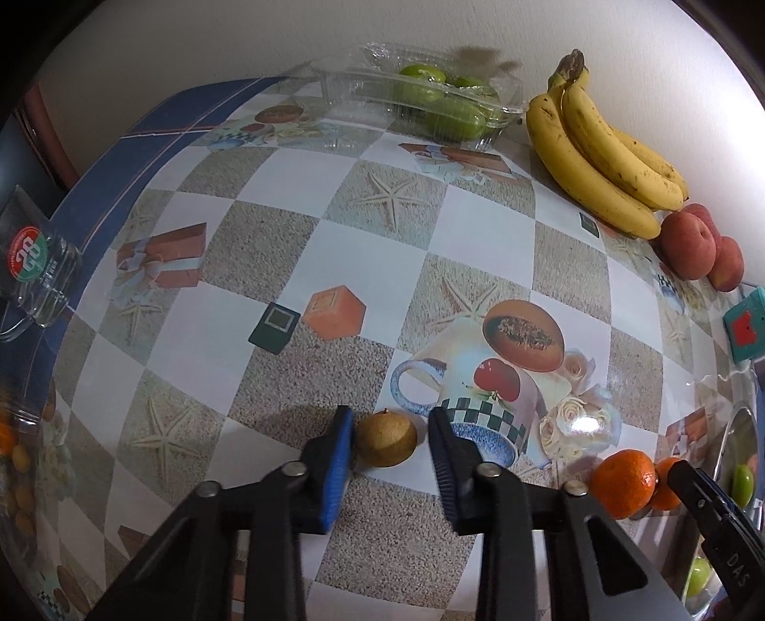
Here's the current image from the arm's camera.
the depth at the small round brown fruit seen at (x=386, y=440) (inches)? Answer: About 4.3 inches.
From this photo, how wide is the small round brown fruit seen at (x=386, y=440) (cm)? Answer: About 2.5 centimeters.
